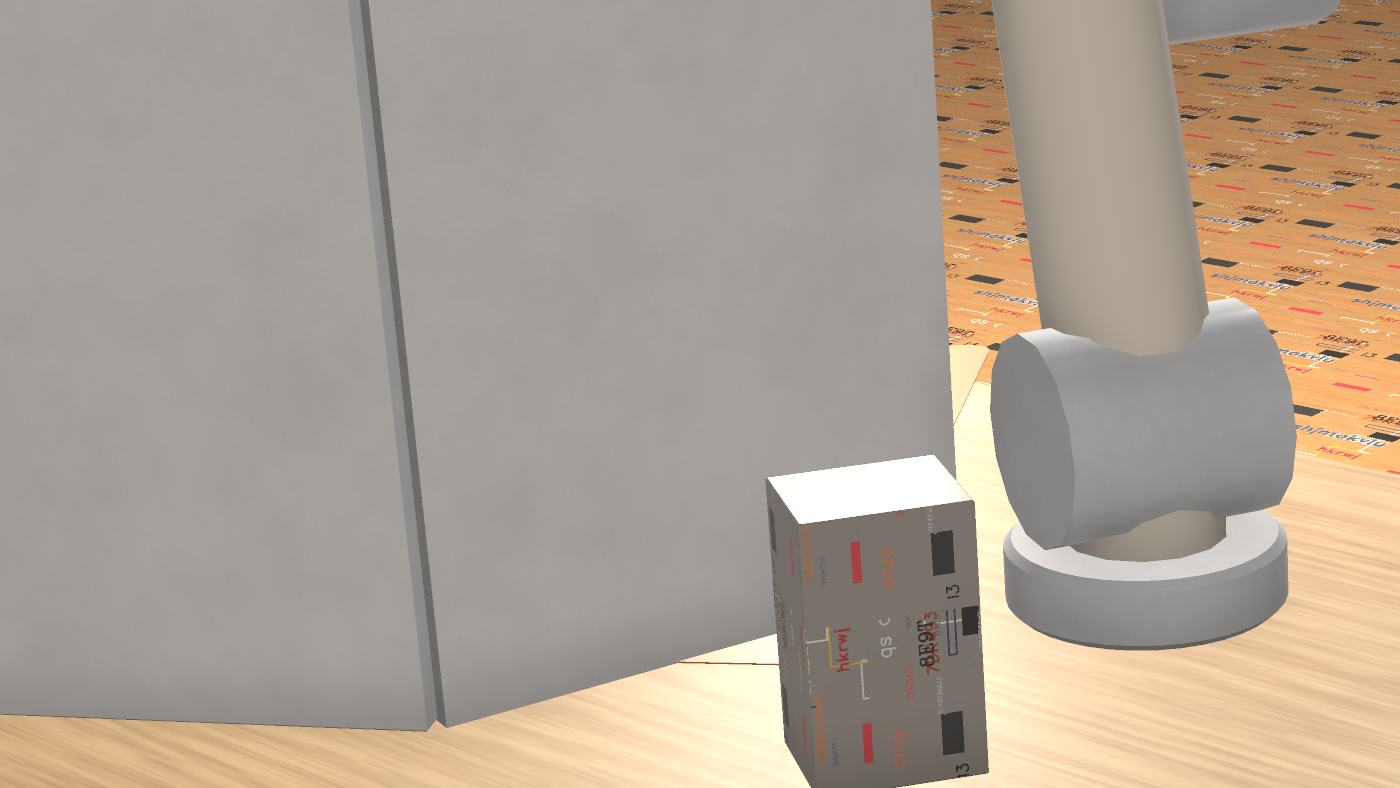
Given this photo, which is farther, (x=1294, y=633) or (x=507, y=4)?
(x=1294, y=633)

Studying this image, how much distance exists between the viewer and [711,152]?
4.956 feet

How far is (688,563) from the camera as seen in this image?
1.558 meters

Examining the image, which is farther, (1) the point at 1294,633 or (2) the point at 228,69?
(1) the point at 1294,633

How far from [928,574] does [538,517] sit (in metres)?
0.210

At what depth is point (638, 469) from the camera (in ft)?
5.027

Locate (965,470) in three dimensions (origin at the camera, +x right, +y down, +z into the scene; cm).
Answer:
(14.5, 4.2, 179.7)

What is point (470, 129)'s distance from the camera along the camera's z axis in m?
1.449

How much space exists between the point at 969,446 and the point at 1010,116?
1.019 ft

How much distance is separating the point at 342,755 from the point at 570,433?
0.588 feet

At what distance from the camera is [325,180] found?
56.37 inches

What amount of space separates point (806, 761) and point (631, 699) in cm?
13.3

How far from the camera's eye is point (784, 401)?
1562 millimetres

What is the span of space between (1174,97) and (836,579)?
323mm

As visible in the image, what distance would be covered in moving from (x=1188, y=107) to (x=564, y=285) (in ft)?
14.393

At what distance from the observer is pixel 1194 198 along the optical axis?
518.2cm

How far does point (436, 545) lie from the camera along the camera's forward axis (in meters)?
1.490

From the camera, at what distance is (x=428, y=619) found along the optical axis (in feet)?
4.942

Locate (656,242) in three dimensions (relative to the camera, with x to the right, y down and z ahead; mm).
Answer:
(-20, -69, 1508)

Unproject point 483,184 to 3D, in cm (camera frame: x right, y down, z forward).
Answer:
(-9.6, -9.3, 145.8)
